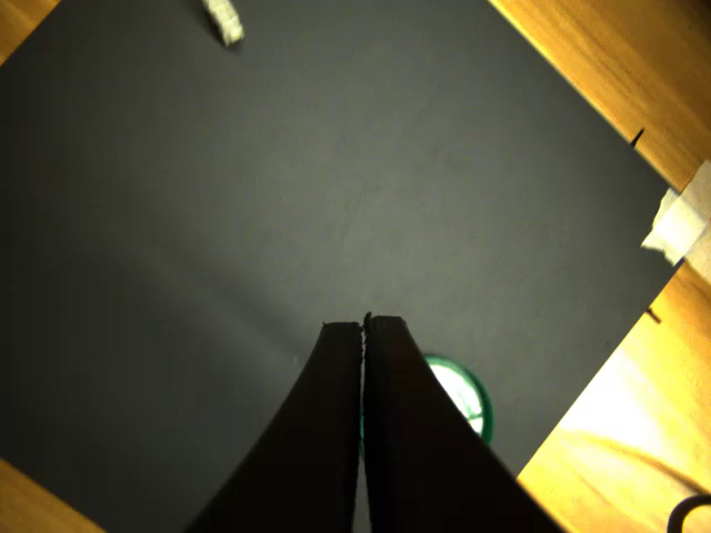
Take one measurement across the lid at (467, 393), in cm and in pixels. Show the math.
True size ≈ 4.8 cm
Edge pixels: (442, 357), (492, 429)
Apparent size = √((492 − 442)² + (429 − 357)²) = 88 px
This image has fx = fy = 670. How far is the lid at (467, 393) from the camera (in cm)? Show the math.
Depth = focal length × true size ÷ apparent size = 670 × 4.8 ÷ 88 = 36.5 cm
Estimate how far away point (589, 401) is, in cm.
37.3
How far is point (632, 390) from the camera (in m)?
0.376
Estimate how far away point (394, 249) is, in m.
0.347
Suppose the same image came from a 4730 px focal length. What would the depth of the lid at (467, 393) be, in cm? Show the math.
Depth = focal length × true size ÷ apparent size = 4730 × 4.8 ÷ 88 = 258.0 cm
